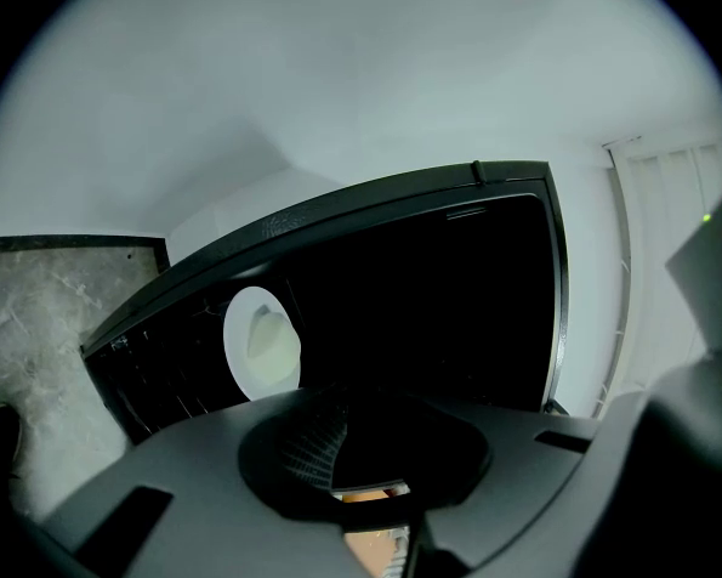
Q1. Tell me how far into the scene the white plate sits, measured from the camera. [cm]
A1. From where the picture was taken, the white plate is about 16.2 centimeters away.

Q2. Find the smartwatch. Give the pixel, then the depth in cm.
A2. I'd need a view that shows the smartwatch, and this one doesn't.

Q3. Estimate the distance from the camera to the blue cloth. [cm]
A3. I don't see a blue cloth.

Q4. Depth of the spot at 441,169 from the viewer, in cm?
A4. The spot at 441,169 lies at roughly 11.5 centimeters from the camera.

